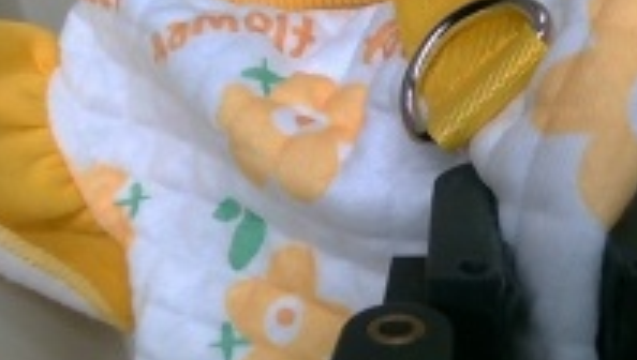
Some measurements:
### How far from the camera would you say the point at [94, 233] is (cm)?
15.5 centimetres

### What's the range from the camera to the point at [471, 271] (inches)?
3.1 inches

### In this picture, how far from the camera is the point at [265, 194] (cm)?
11.5 centimetres

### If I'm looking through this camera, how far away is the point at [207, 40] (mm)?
123 millimetres

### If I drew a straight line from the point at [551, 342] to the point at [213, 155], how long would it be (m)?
0.068 metres

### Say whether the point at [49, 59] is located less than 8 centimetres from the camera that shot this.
no

